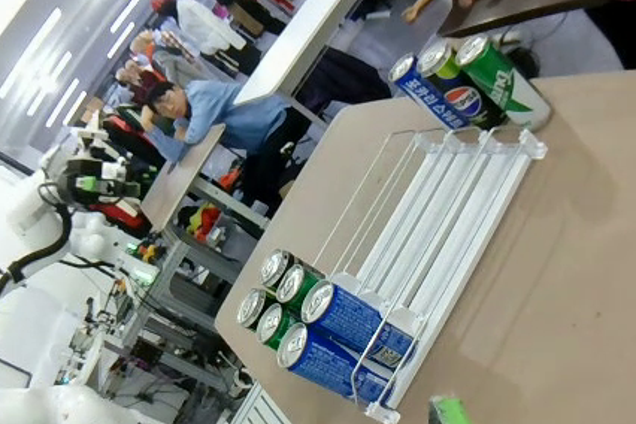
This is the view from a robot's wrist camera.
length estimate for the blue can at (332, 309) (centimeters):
13.5
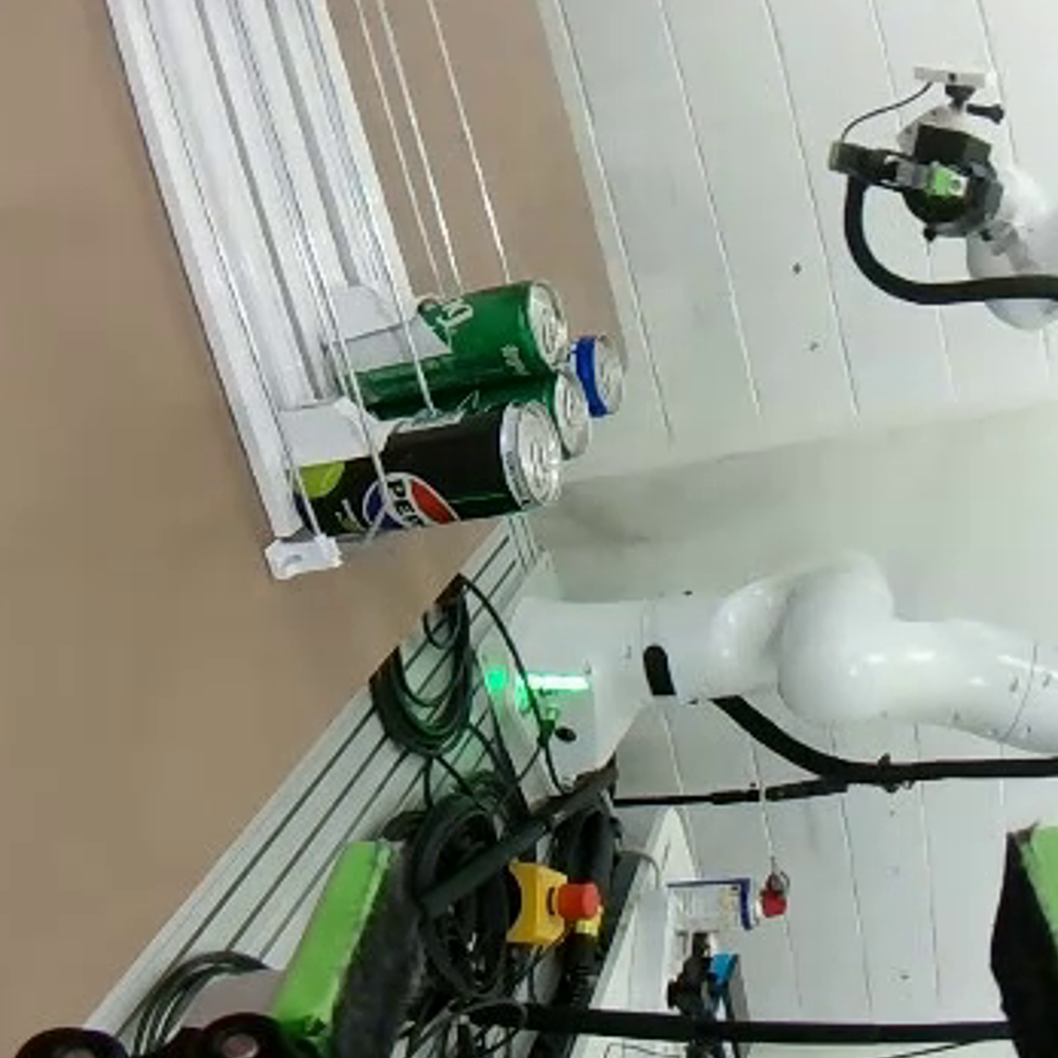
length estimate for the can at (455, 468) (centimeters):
13.6
